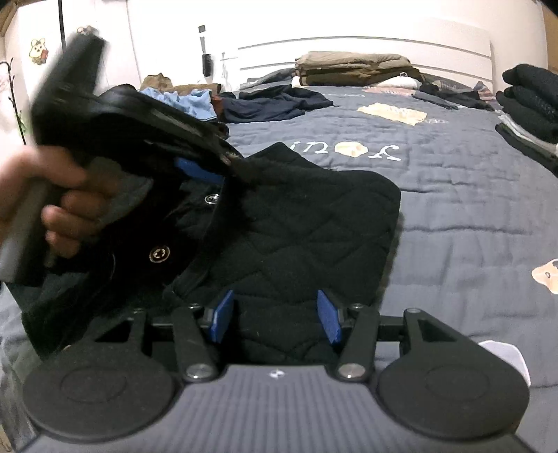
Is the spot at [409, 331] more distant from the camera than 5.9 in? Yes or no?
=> no
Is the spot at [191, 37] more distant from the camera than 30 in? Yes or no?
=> yes
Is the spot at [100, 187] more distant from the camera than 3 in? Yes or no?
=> yes
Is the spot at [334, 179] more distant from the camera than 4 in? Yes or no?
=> yes
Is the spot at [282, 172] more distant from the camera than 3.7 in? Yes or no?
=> yes
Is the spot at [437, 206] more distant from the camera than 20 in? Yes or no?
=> no
